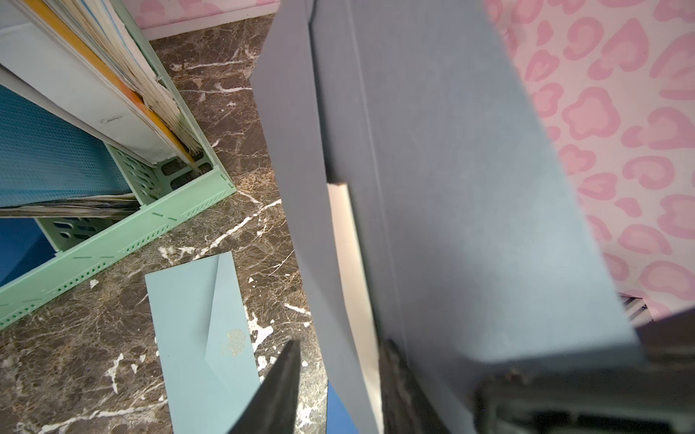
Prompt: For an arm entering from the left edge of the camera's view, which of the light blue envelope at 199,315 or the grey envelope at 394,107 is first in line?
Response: The light blue envelope

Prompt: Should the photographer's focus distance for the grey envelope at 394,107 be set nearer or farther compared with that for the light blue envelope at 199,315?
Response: Nearer

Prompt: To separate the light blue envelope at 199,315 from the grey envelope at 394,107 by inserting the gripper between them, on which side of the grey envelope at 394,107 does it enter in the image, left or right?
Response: Left

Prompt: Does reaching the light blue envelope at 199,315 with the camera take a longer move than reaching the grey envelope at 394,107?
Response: Yes

